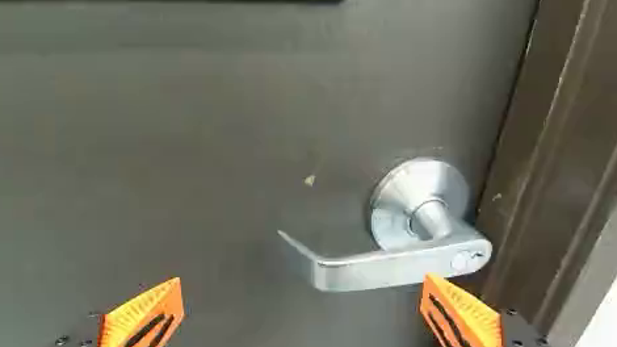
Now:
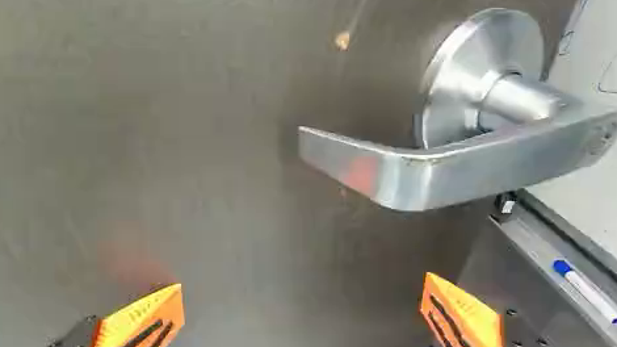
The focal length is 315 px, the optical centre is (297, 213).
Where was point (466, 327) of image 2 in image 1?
on the gripper
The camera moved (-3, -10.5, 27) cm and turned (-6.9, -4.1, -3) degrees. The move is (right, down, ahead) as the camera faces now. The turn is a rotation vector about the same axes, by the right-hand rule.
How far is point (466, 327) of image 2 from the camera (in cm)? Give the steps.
In image 1: it moves with the camera, so can't triangulate
Estimated depth: about 13.5 cm
